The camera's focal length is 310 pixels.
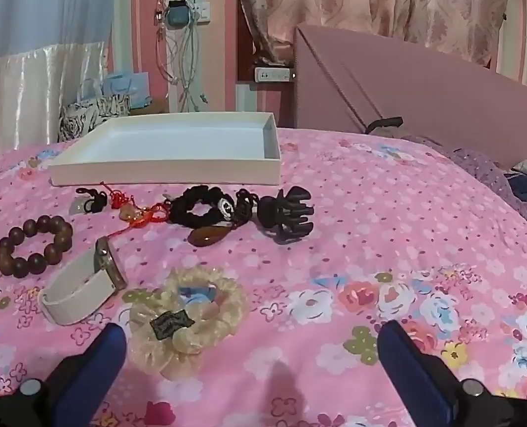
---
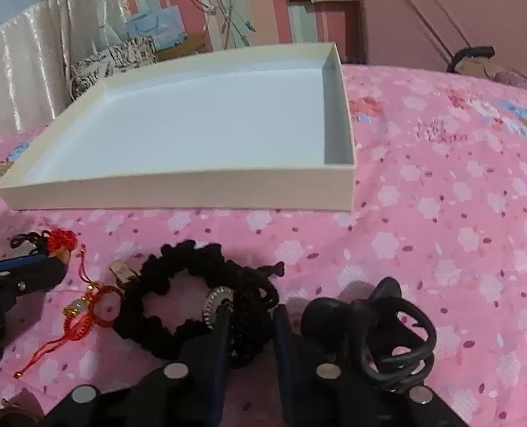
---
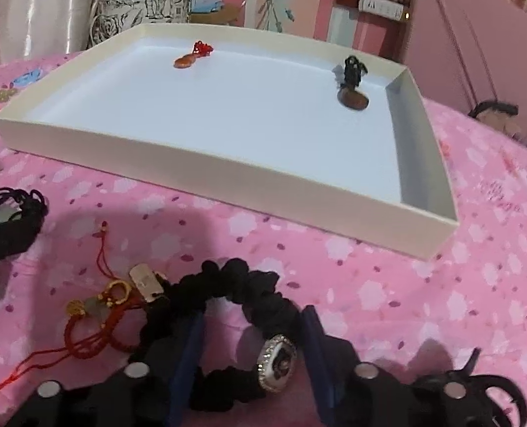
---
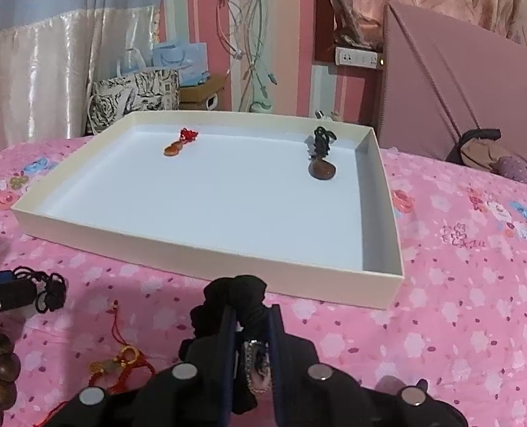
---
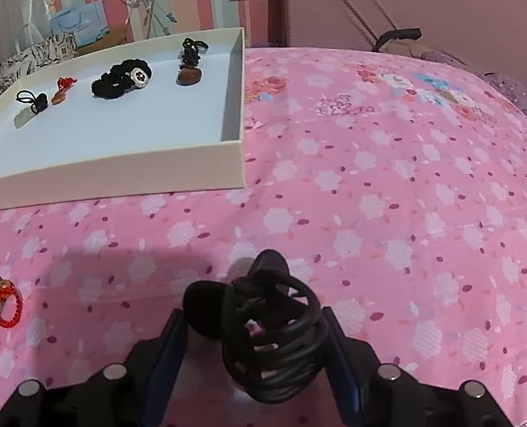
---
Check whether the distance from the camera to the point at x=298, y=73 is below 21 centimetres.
Nope.
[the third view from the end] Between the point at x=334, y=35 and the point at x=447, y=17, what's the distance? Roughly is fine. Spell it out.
Forty centimetres.
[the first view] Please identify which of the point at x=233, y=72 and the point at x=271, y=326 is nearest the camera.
The point at x=271, y=326.
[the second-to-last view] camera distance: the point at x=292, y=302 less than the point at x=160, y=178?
Yep.
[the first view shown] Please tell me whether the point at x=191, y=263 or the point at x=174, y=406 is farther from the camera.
The point at x=191, y=263.
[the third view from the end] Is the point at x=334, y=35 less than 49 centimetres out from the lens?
Nope.
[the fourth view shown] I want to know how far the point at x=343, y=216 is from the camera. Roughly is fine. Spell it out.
Twenty-six centimetres.
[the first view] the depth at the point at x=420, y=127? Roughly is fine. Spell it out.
One hundred twenty-three centimetres.
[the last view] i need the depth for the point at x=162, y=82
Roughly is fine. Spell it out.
Twenty-nine centimetres.
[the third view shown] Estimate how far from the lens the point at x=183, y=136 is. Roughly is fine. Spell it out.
Twenty-one centimetres.
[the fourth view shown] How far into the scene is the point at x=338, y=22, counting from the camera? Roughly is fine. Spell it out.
Eighty-seven centimetres.
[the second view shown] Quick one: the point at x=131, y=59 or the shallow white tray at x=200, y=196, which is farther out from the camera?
The point at x=131, y=59.
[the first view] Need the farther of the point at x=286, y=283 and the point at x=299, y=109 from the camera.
The point at x=299, y=109.
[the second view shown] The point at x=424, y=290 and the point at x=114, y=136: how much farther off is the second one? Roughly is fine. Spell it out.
Sixteen centimetres.
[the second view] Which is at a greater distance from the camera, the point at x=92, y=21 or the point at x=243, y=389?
The point at x=92, y=21.
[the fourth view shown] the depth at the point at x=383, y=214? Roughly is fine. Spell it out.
Twenty-three centimetres.
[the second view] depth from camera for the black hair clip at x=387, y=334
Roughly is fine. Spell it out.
Ten centimetres.
